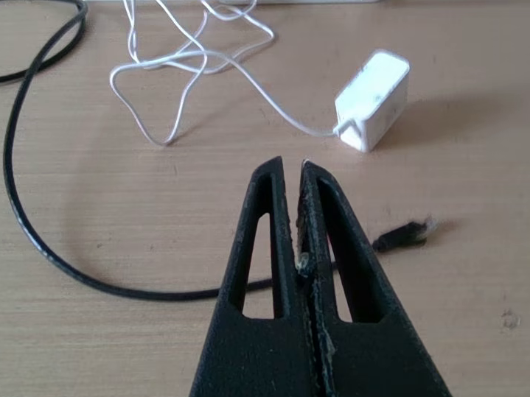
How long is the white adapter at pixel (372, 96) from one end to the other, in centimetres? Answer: The physical length of the white adapter at pixel (372, 96) comes to roughly 6.8 cm.
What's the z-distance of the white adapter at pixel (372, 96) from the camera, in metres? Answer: The depth of the white adapter at pixel (372, 96) is 0.318 m.
